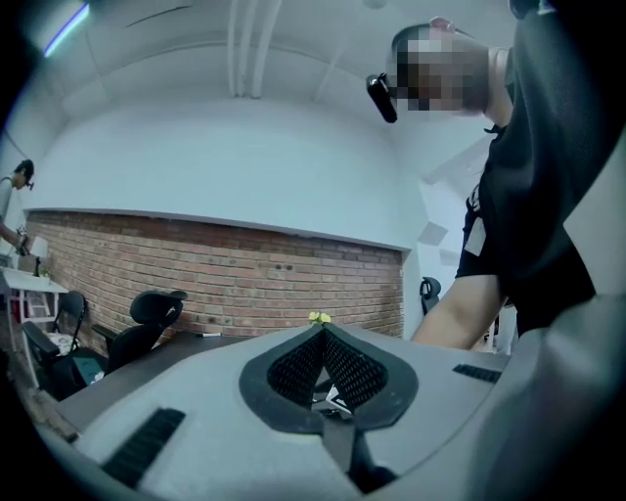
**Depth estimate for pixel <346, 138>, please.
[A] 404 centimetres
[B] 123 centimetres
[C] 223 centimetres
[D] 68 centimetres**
B

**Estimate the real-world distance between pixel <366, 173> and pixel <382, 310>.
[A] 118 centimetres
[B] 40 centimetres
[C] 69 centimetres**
A

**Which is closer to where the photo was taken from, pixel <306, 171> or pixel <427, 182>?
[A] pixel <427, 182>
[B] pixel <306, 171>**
B

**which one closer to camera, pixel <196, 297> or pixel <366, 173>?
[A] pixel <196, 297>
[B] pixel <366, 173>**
A

